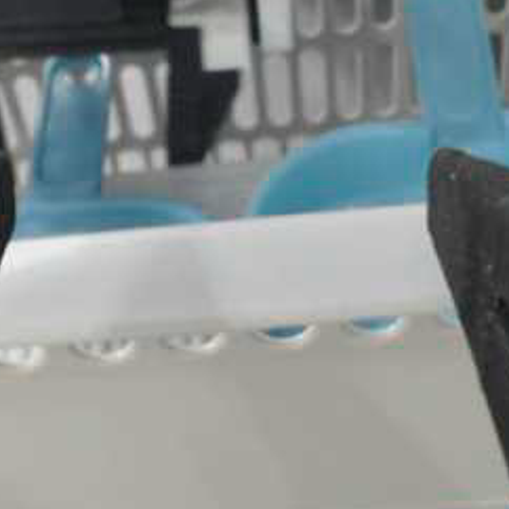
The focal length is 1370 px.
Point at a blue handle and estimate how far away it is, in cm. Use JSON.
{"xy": [446, 30], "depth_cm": 39.7}
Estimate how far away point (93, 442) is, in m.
0.246
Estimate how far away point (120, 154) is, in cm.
49.5
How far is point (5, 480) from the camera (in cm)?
25.3
